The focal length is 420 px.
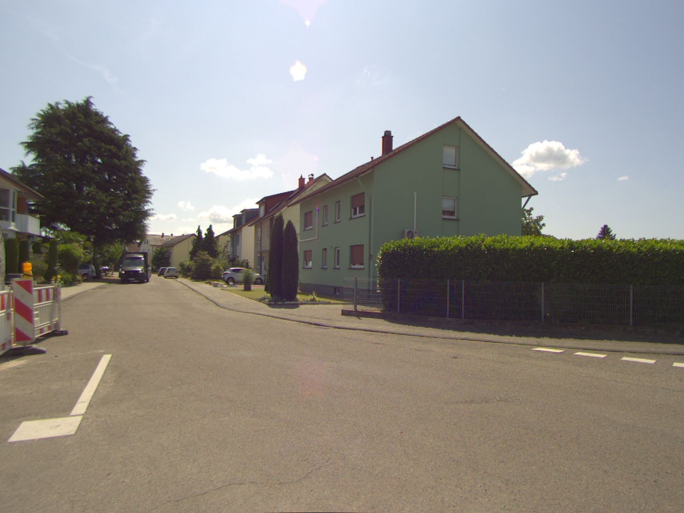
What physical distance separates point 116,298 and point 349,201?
13028 mm

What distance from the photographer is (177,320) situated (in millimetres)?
10295

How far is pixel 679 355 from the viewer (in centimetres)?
829

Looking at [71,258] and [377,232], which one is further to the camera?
[71,258]

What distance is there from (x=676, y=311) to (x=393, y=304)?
24.6ft

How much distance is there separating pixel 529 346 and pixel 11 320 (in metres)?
9.79

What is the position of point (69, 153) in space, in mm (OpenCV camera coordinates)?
(-33776, -12265, 50446)

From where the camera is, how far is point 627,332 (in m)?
11.1

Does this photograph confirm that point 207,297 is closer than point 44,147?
Yes

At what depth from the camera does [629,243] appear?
474 inches

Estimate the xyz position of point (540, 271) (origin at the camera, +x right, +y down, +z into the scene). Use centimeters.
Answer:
(559, 42, 1223)

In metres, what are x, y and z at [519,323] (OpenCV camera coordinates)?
(4.92, 1.79, 11.97)

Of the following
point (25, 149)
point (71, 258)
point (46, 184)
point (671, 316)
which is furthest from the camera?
point (25, 149)

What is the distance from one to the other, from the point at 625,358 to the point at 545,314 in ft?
15.3

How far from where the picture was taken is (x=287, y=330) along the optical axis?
381 inches

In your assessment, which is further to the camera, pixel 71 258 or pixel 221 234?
pixel 221 234

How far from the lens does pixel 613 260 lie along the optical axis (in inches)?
470

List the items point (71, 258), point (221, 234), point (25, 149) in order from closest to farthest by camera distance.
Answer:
point (71, 258)
point (25, 149)
point (221, 234)

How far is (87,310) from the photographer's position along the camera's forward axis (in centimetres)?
1267

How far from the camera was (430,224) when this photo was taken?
76.2ft

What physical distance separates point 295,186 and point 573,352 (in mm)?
39906

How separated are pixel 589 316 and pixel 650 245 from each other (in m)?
2.40

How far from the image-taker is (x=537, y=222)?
180ft
